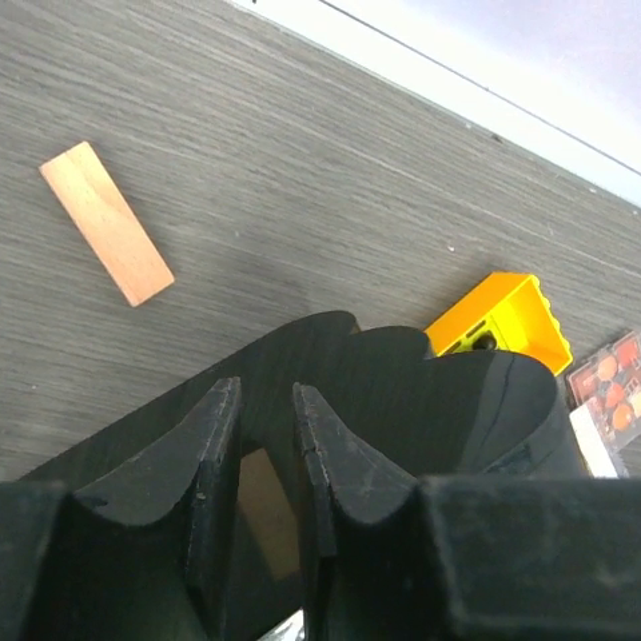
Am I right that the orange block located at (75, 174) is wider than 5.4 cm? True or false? False.
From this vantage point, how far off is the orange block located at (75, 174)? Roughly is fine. 26 cm.
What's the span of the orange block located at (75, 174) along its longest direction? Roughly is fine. 7 cm.
